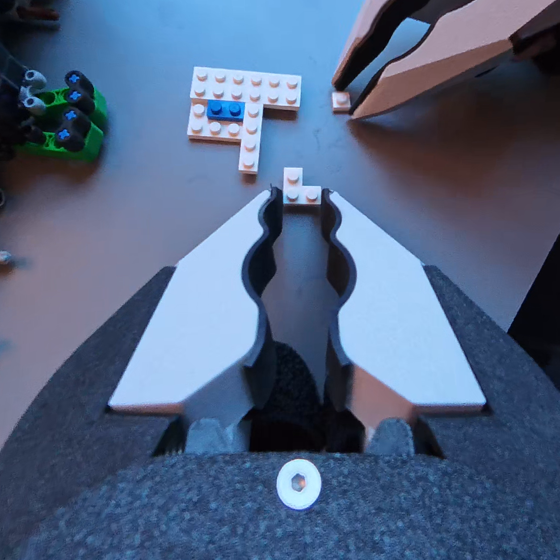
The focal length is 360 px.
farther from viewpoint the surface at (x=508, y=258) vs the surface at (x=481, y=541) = The surface at (x=508, y=258).
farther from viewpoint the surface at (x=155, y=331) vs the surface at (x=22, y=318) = The surface at (x=22, y=318).
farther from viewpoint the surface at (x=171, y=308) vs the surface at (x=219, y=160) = The surface at (x=219, y=160).
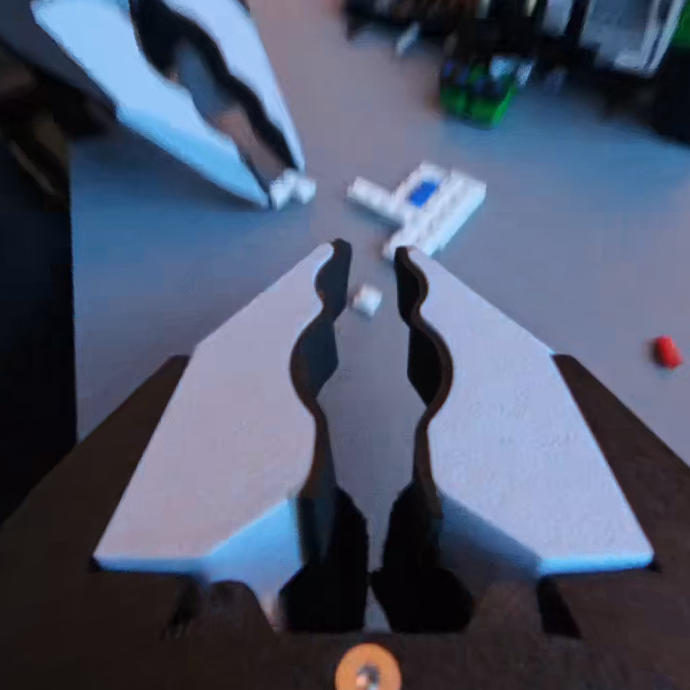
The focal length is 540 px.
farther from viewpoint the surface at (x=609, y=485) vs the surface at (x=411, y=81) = The surface at (x=411, y=81).
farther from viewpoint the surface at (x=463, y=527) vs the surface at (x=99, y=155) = The surface at (x=99, y=155).
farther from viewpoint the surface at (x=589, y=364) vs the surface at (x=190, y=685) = The surface at (x=589, y=364).
